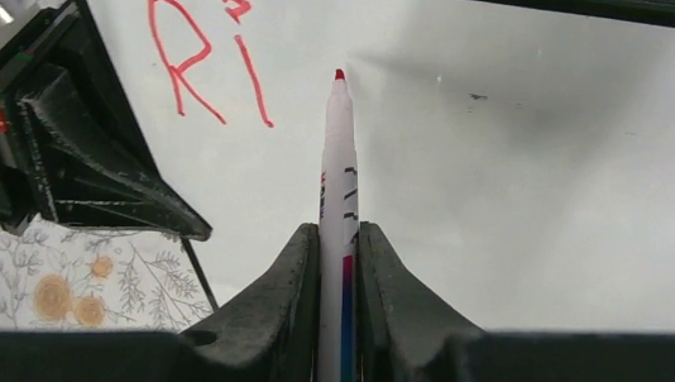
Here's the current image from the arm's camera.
* **depth to the surface at x=23, y=184:** 0.268 m
* **the white marker at x=339, y=157 distance from lens:** 0.150 m
* **the surface at x=417, y=55 observed depth:** 0.176 m
* **distance from camera to the surface at x=226, y=215:** 0.287 m
* **depth of the surface at x=309, y=292:** 0.100 m
* **the surface at x=499, y=117 range from camera:** 0.185 m
